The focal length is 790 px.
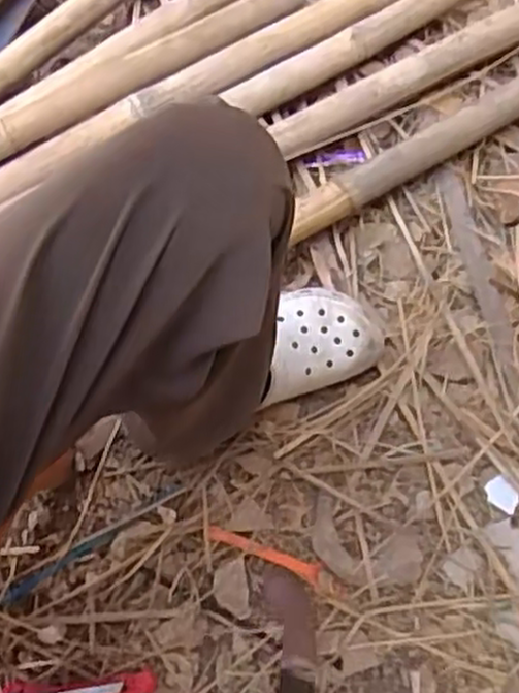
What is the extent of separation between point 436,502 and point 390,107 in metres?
0.431

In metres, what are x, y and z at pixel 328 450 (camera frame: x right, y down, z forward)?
(0.073, 0.109, 0.849)

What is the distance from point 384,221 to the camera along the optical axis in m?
0.892

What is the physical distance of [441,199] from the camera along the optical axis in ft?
2.923

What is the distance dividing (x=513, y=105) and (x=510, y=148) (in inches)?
2.29

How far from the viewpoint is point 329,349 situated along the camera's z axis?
815mm

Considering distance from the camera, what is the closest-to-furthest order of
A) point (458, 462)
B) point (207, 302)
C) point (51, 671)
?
point (207, 302) → point (51, 671) → point (458, 462)

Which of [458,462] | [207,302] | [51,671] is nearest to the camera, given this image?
[207,302]

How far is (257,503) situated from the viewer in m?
0.836

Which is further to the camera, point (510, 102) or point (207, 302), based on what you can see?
point (510, 102)

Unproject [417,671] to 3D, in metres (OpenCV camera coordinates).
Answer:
(0.158, 0.323, 0.823)

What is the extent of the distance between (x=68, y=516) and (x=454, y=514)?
0.406 metres

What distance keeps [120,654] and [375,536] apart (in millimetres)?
278

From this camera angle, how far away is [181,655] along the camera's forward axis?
2.677 feet

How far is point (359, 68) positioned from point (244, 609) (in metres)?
0.601

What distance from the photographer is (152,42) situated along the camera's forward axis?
32.61 inches

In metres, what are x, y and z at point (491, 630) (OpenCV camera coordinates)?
(0.234, 0.284, 0.828)

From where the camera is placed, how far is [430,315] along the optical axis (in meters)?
0.872

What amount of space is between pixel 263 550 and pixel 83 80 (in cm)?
53.7

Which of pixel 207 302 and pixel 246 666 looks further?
pixel 246 666

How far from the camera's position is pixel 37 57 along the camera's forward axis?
2.864 ft

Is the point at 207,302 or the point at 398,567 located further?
the point at 398,567

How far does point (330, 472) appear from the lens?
84.7 centimetres
